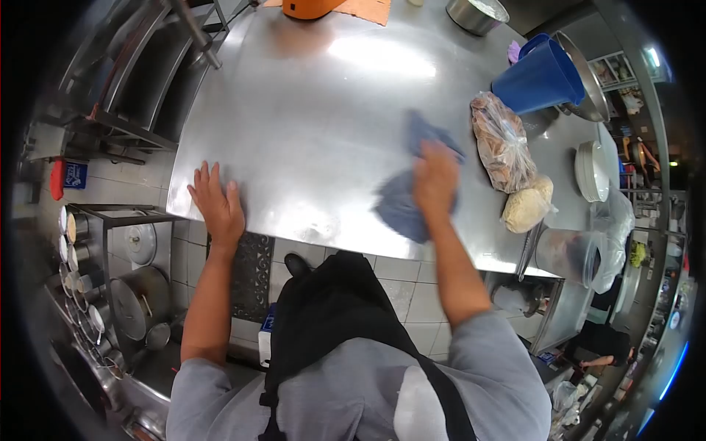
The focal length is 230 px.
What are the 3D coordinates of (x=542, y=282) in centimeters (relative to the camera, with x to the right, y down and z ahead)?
(133.4, 41.2, 120.6)

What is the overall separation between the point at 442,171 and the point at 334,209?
0.24 meters

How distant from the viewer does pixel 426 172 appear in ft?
1.46

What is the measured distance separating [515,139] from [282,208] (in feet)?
1.87

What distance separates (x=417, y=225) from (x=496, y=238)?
0.27 metres

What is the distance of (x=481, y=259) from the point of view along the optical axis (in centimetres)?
52.4

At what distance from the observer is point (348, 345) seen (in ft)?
0.95

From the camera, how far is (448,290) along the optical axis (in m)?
0.37

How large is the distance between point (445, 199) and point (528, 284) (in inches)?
51.66

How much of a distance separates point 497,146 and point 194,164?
0.69m

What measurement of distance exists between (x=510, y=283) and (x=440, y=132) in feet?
4.15

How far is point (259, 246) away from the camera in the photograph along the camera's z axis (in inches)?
48.59

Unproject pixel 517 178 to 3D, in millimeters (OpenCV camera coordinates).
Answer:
(396, -117, 456)

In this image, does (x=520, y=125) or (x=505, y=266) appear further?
(x=505, y=266)

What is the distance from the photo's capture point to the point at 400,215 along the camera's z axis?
1.499ft

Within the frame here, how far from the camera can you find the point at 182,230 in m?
1.05

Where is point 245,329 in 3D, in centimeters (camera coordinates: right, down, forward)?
(-82.2, 75.6, 137.5)

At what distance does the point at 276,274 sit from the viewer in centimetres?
127.1

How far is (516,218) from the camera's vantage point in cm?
48.7
